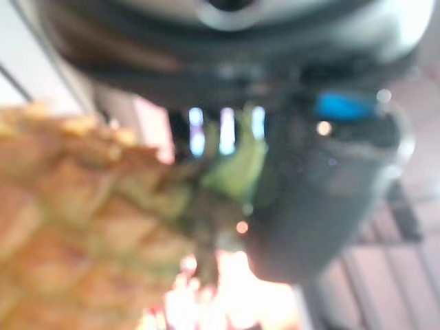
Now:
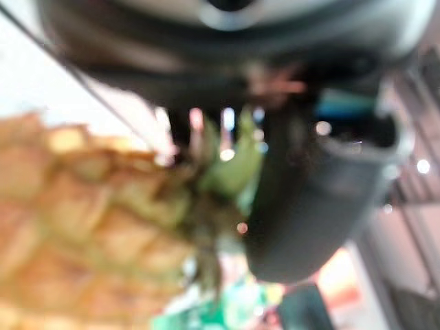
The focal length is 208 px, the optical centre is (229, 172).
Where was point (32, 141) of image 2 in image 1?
moved
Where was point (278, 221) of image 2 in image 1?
on the gripper
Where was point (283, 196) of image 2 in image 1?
on the gripper
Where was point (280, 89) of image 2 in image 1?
moved
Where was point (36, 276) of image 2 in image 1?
moved
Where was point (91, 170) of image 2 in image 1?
moved
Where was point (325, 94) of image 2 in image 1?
moved
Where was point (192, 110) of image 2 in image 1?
on the gripper
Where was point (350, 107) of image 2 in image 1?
moved
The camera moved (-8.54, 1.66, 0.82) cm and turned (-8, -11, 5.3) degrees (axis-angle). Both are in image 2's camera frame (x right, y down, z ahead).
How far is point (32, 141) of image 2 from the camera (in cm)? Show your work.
Same point in image 1: it moved, so can't triangulate
Depth by eye ~ 7.0 cm
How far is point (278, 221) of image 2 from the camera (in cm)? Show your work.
Same point in image 1: it moves with the camera, so can't triangulate
Depth by eye ~ 6.0 cm
